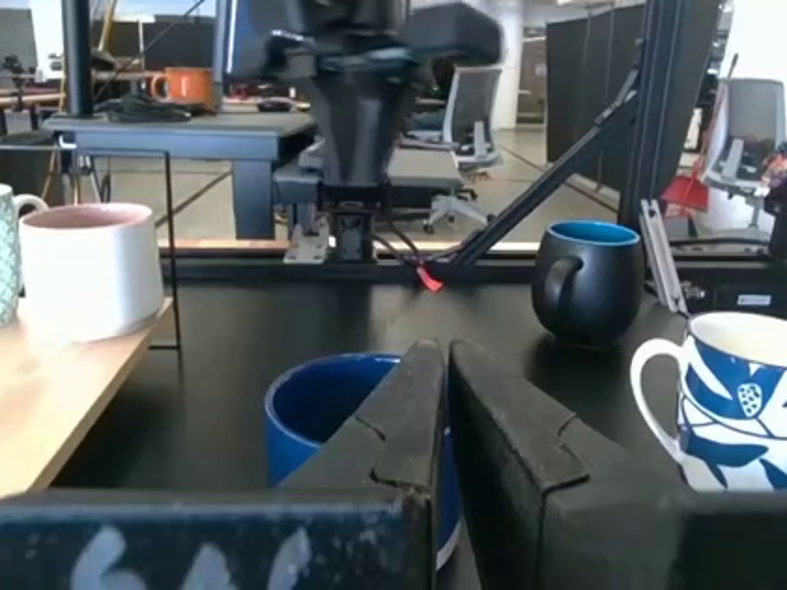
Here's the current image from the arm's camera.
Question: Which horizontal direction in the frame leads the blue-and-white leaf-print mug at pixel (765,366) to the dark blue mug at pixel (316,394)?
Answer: left

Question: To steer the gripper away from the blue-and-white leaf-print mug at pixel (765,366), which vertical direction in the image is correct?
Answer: up

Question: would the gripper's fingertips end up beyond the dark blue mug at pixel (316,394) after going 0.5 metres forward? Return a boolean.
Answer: true

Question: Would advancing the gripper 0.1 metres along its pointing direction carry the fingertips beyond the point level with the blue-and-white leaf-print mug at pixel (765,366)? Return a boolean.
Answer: false

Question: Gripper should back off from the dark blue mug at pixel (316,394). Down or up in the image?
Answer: up

